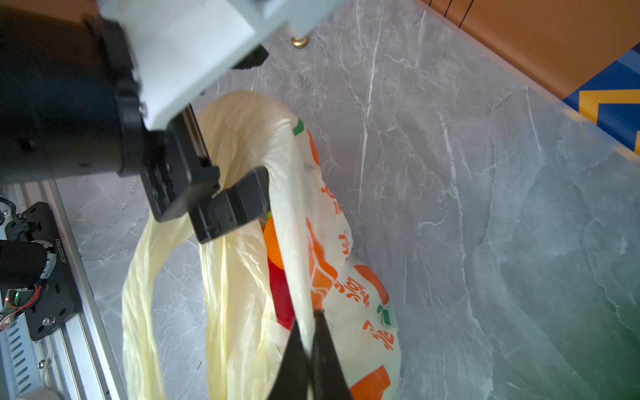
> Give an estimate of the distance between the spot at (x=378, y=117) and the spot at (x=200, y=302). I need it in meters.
0.369 m
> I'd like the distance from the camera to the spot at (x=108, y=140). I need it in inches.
3.4 in
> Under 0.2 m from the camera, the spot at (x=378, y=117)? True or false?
false
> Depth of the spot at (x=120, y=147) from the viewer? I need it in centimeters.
9.2 cm
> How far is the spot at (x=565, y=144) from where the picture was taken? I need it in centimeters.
31.4 cm
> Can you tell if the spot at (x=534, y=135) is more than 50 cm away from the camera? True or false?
false
